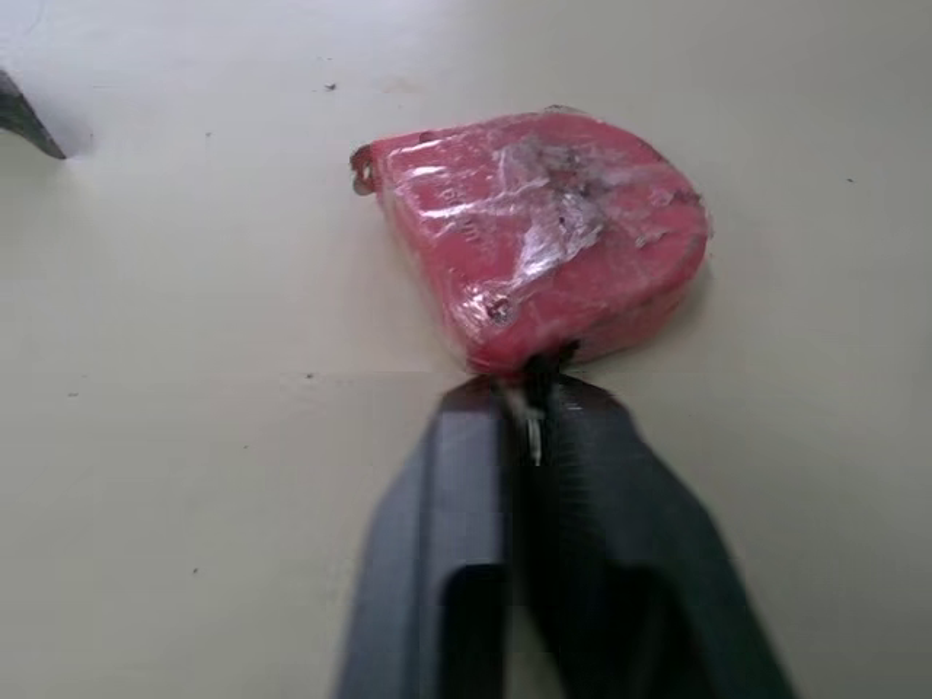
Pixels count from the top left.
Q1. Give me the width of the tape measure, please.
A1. ~2.0 inches

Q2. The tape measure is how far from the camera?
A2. ~3.8 inches

